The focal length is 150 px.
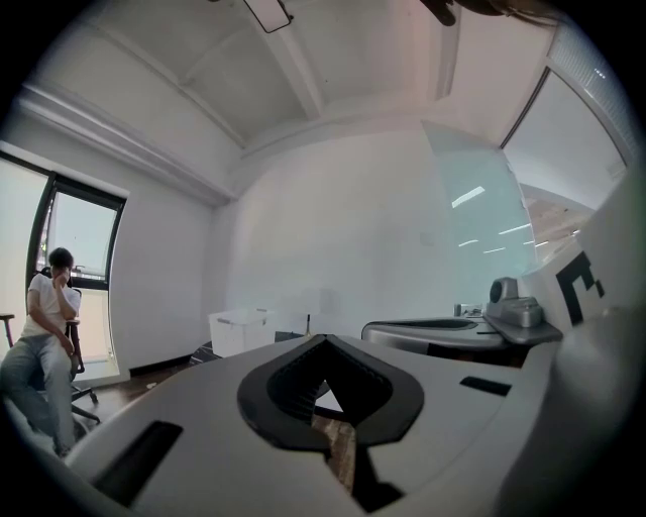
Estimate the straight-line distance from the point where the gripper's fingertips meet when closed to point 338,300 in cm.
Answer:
98.6

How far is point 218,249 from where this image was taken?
1563mm

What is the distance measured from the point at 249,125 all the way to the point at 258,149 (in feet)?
1.687

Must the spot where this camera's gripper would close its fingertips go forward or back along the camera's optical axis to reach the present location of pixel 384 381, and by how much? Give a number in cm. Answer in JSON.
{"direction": "back", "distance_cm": 5.2}

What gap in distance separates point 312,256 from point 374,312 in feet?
2.001

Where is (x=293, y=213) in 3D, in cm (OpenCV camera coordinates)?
(-26.2, -39.9, 128.7)

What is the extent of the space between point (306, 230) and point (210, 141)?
1.856m

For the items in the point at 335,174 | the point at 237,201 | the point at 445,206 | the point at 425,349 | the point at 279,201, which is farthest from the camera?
the point at 237,201

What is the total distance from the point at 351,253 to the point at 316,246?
28.0cm

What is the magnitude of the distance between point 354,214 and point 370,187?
265 millimetres

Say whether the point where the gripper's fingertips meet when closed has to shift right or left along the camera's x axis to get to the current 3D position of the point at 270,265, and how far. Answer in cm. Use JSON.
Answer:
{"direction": "left", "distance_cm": 47.3}

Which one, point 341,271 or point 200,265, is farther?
point 200,265

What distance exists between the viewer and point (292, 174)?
1367 millimetres

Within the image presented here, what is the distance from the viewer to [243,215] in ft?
4.905

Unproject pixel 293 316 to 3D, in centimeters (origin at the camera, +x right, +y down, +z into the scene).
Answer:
(-23.7, 45.7, 115.3)

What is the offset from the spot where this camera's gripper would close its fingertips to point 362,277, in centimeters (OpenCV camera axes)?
(26.7, 7.3, 92.2)

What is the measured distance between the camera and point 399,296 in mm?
938

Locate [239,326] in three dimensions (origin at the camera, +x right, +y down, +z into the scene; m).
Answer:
(-0.381, 0.309, 0.612)

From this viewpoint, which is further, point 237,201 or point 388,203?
point 237,201

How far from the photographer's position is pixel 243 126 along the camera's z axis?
66.54 inches

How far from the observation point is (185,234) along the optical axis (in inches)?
54.24

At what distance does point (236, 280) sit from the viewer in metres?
1.402

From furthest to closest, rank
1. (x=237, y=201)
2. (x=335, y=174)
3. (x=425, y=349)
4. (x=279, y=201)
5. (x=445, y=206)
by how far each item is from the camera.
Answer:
(x=237, y=201)
(x=279, y=201)
(x=335, y=174)
(x=445, y=206)
(x=425, y=349)

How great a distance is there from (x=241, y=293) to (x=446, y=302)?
1695 mm

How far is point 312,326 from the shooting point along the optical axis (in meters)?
1.088

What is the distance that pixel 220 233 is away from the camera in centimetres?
159.0

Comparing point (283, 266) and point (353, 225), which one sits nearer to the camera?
point (353, 225)
